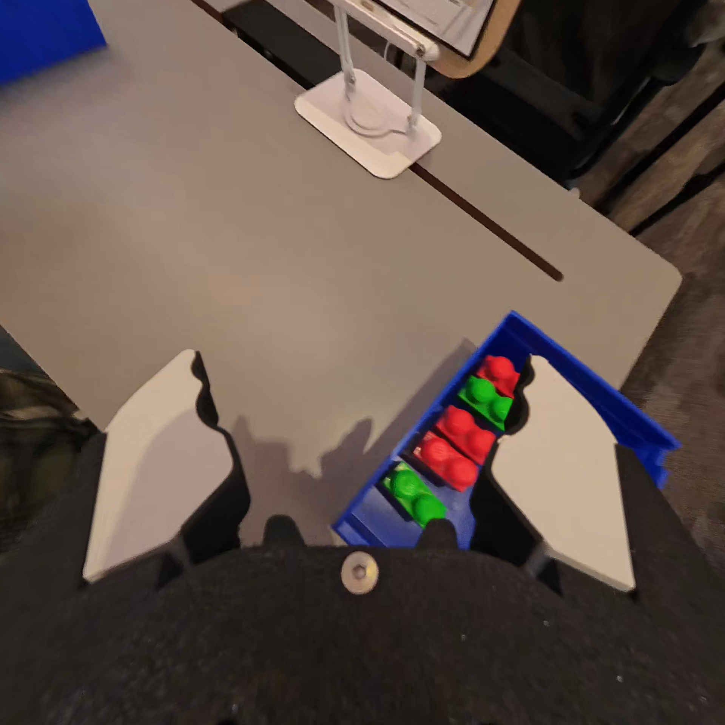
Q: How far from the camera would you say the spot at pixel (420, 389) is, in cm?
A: 40.3
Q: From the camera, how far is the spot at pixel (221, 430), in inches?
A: 3.2
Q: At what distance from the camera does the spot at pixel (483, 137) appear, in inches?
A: 21.8
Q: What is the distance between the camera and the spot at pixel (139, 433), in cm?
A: 7.8
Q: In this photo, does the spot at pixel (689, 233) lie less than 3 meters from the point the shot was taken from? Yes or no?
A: Yes.
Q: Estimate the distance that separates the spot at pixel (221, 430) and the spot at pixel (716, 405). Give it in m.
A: 1.947
